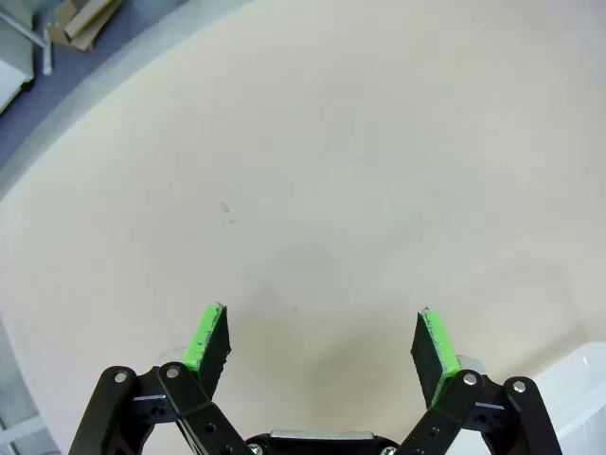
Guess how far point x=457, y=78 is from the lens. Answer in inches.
Depth: 9.3in.
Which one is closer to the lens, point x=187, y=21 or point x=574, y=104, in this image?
Closer: point x=574, y=104
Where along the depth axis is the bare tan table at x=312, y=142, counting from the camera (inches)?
I'd estimate 9.8in.
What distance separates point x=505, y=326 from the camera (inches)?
8.4in, roughly.
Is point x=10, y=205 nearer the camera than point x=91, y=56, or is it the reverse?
The nearer one is point x=10, y=205.
